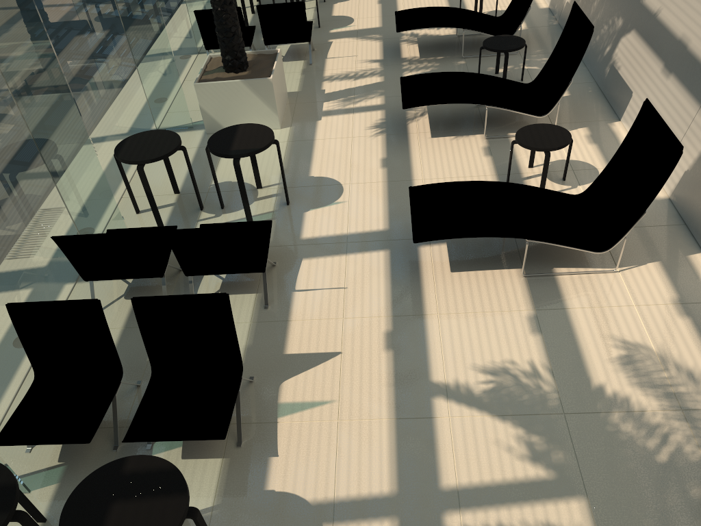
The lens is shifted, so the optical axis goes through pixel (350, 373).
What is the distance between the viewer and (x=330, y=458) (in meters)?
4.21

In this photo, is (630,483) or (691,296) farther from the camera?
(691,296)

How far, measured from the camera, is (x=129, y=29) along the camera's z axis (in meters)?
7.20

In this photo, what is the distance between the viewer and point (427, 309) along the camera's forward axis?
5.20m

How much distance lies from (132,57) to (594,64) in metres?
6.08

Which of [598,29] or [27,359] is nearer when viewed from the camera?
[27,359]

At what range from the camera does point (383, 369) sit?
15.6 ft

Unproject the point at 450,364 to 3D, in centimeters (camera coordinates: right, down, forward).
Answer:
(79, -7, 473)

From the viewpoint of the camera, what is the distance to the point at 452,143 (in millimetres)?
7200

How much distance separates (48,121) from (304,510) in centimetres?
403

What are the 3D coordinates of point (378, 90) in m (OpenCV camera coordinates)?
(0.39, -4.00, 8.42)

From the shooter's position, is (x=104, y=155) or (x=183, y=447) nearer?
(x=183, y=447)

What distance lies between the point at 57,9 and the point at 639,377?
6229mm

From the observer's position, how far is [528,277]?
212 inches

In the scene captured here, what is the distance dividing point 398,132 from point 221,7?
2.56 meters

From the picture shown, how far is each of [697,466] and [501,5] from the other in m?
9.59

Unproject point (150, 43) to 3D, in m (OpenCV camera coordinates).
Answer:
(-2.44, -4.04, 7.30)

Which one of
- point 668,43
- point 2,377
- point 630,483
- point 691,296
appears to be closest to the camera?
point 630,483

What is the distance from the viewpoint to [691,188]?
18.7ft

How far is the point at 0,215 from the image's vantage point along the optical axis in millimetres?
4782

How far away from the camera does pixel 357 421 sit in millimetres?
4424

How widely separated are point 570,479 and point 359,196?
13.0 ft

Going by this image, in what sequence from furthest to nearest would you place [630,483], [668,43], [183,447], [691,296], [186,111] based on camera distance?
[186,111] → [668,43] → [691,296] → [183,447] → [630,483]
